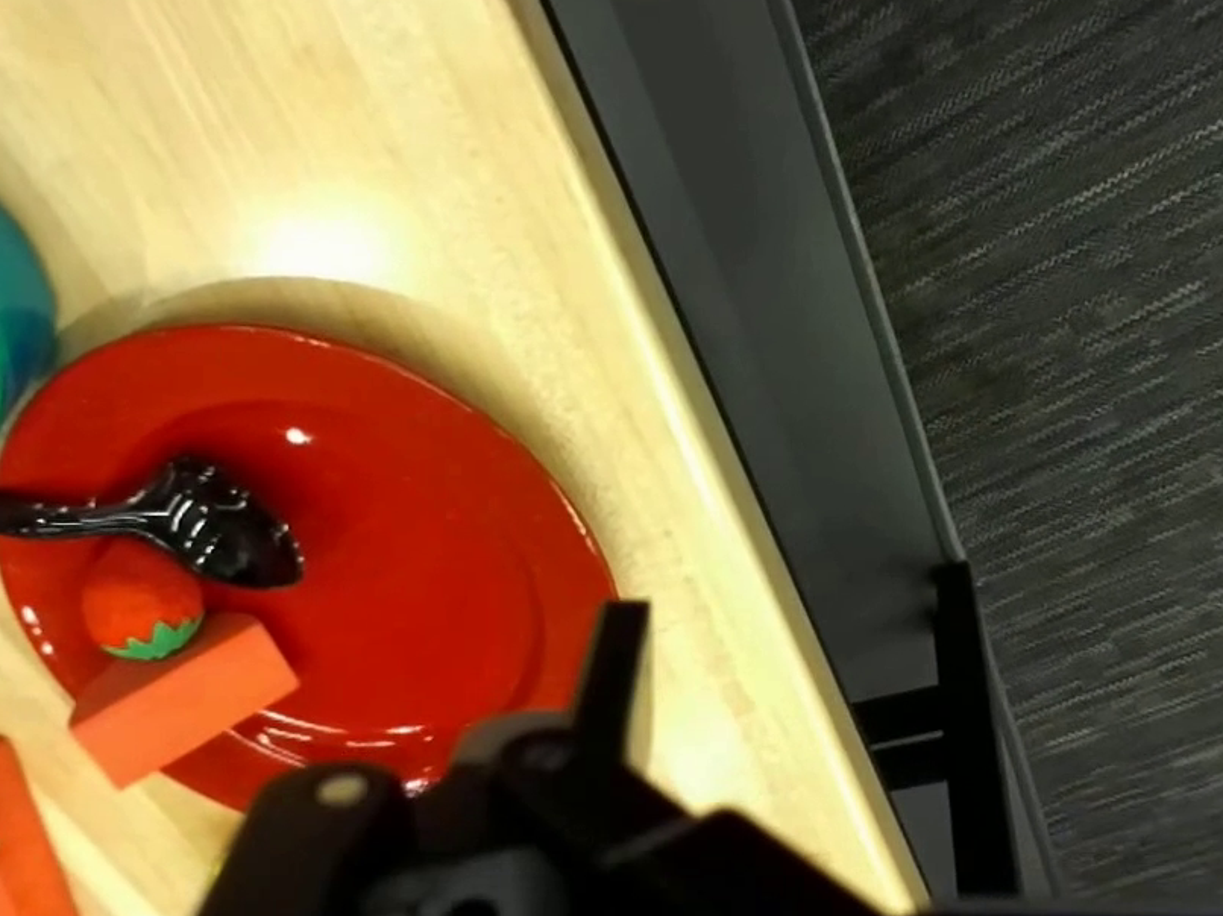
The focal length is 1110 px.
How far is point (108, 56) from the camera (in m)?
0.36
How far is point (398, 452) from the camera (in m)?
0.42
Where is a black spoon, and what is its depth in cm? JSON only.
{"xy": [191, 510], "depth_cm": 42.5}
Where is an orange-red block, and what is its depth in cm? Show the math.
Pixel: (158, 707)
Edge pixels: (160, 662), (206, 742)
Size in the image = sqrt((206 - 160)**2 + (742 - 662)**2) = 92 px
Physical size ~ 3.8 cm
Depth = focal length * physical size / size in the image = 1110 * 3.8 / 92 = 45.8 cm
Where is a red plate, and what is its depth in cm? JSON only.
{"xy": [434, 619], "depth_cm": 46.1}
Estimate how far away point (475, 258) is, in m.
0.38
